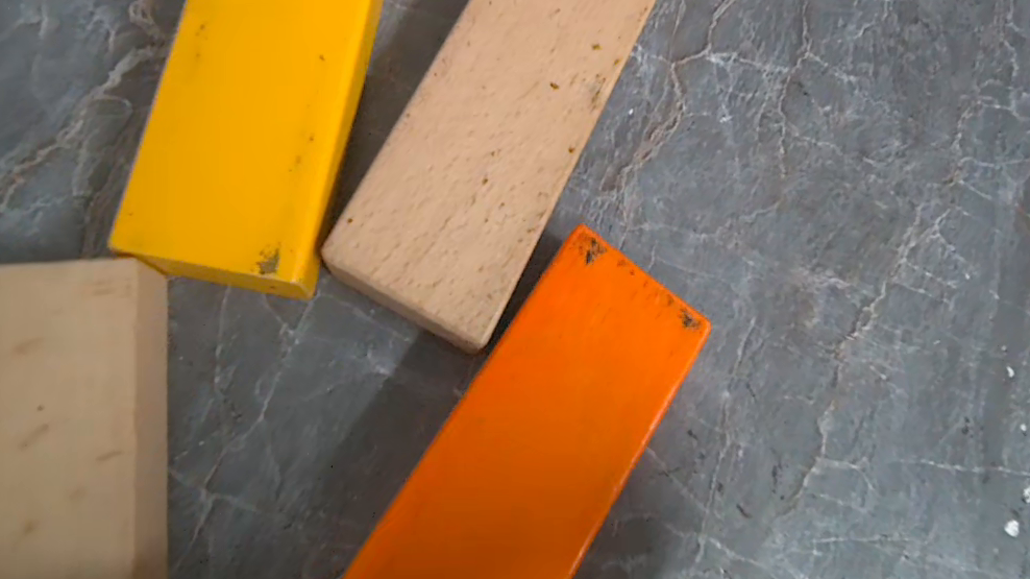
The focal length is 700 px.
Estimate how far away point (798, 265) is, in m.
0.139
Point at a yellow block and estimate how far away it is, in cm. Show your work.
Pixel: (263, 79)
Endpoints: (185, 3), (368, 57)
Size in pixels = sqrt((368 - 185)^2 + (57 - 3)^2) = 191 px
Real size: about 3.0 cm
Depth = focal length * real size / size in pixels = 700 * 3.0 / 191 = 11.0 cm
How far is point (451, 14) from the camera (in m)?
0.139
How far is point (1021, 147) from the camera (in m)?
0.155
